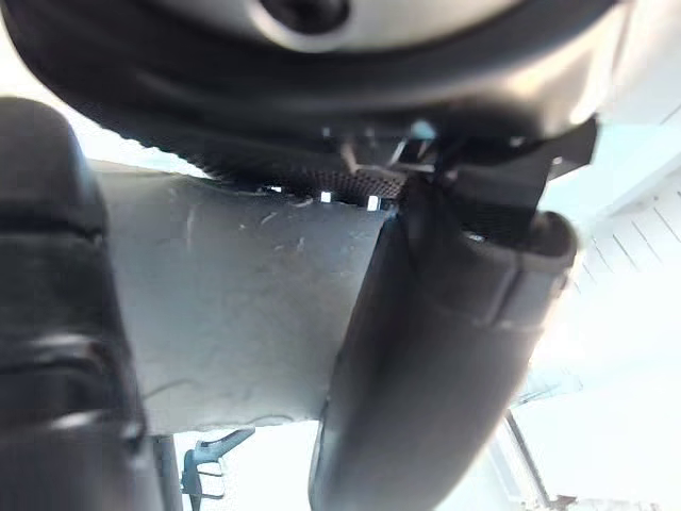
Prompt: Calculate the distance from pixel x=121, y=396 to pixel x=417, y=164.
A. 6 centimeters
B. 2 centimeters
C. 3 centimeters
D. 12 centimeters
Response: A

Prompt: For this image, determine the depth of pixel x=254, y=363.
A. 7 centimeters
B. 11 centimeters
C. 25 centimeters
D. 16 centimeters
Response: B

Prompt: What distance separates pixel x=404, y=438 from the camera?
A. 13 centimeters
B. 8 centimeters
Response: B

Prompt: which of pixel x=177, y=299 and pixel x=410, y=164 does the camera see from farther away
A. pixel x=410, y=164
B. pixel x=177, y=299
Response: B

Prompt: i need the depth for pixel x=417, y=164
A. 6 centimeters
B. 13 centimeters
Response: A

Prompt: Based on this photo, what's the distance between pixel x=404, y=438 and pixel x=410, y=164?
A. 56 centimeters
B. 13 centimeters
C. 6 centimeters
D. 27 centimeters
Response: C

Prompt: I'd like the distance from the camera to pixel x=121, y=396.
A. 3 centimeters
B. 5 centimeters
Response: B

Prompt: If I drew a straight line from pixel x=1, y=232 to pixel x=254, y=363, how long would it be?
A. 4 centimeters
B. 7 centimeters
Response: B

